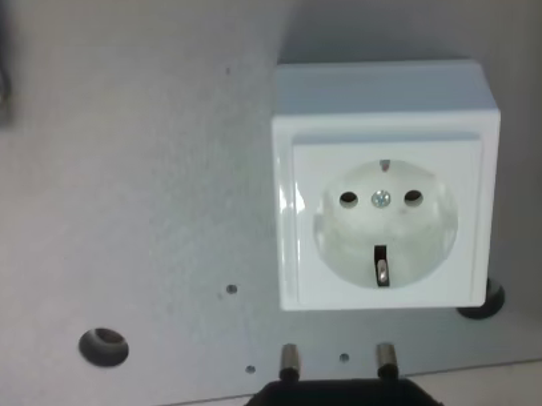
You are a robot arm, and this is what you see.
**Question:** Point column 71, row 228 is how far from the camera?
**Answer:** 28.4 centimeters or so.

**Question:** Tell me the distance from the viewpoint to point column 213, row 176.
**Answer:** 27.3 centimeters.

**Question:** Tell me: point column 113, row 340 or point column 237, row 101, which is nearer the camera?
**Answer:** Point column 237, row 101 is nearer the lens.

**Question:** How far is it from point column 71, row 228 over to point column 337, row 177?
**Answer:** It's about 11.0 centimeters.

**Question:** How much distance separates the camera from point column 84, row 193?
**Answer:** Approximately 27.8 centimeters.

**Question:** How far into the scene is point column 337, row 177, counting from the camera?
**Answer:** I'd estimate 21.8 centimeters.

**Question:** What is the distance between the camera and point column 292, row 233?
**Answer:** The camera is 22.4 centimeters from point column 292, row 233.

